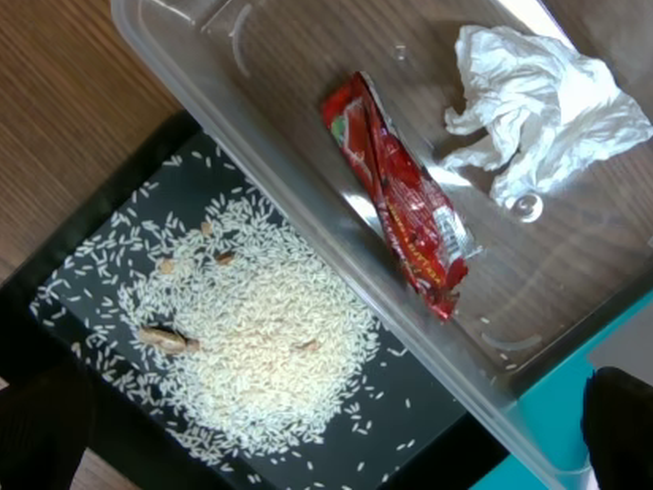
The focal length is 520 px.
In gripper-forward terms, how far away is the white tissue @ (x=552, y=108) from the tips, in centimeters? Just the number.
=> 17.0
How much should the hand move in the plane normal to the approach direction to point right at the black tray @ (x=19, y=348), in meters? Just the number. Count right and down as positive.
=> (-0.186, 0.131)
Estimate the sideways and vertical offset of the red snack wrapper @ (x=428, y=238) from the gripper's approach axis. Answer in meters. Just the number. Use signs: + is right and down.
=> (0.048, 0.069)
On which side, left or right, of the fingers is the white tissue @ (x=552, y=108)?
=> right
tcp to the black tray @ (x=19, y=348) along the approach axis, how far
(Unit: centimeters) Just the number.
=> 15.7
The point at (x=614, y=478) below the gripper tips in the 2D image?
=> yes
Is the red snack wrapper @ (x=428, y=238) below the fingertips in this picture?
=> no
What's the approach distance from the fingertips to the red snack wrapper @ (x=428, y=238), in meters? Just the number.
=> 0.176
